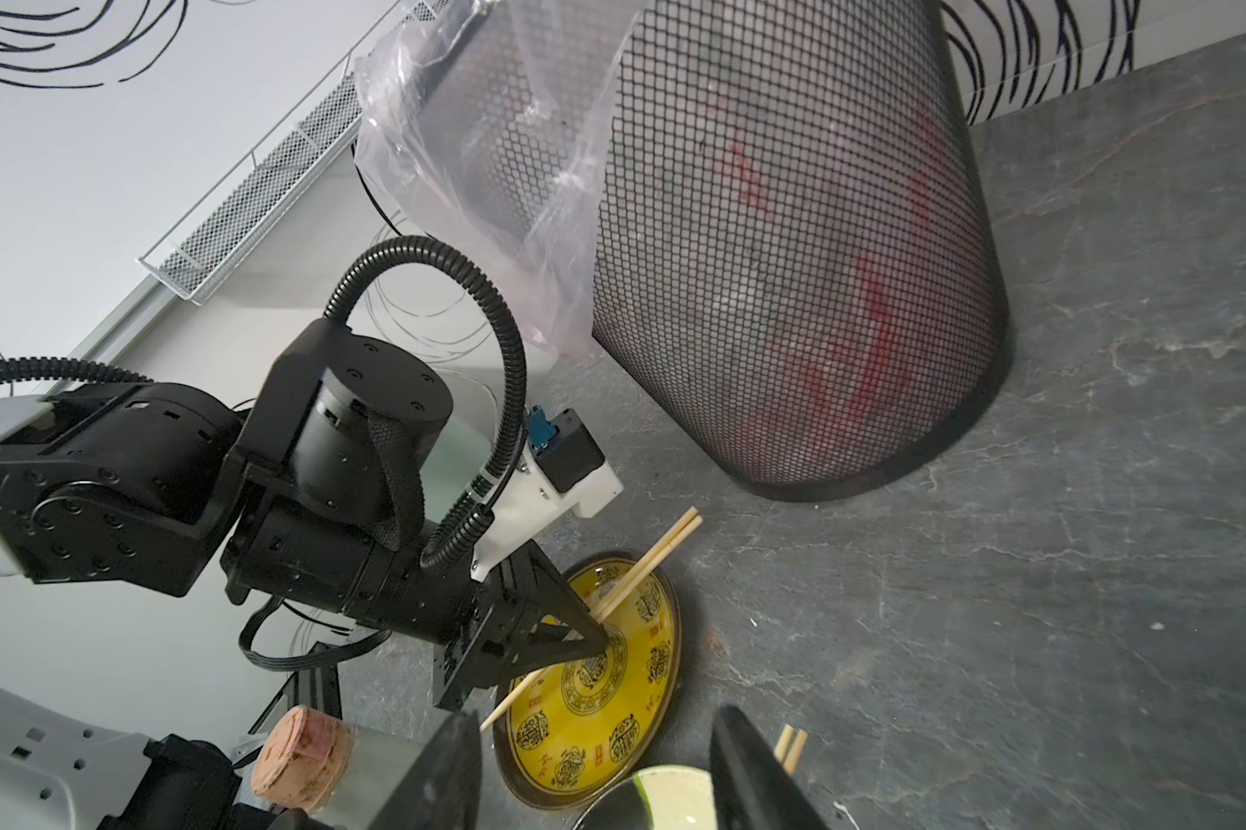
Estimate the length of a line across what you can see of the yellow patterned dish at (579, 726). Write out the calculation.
True size ≈ 12.8 cm
Edges: (513, 792), (679, 636)
Size in the image = √((679 − 513)² + (792 − 636)²) = 228 px
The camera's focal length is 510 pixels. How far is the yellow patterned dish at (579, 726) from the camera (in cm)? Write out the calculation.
Depth = focal length × true size ÷ size in the image = 510 × 12.8 ÷ 228 = 28.6 cm
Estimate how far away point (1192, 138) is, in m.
0.270
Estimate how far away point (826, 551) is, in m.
0.270
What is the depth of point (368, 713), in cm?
49.2
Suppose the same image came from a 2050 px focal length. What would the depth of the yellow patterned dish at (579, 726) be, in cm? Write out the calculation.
Depth = focal length × true size ÷ size in the image = 2050 × 12.8 ÷ 228 = 115.1 cm
